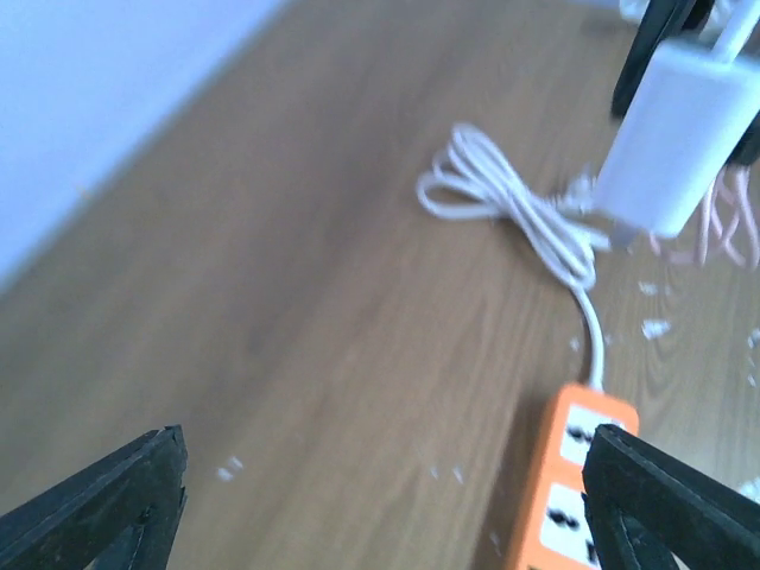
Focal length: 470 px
(1) Which half of the photo, left or right, would you crop off to keep the white adapter? Answer in JSON.
Solution: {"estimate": "left"}
(2) Someone sees this photo directly on a screen. Which half, left or right, should they look at to find the orange power strip? Answer in JSON.
Solution: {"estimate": "right"}
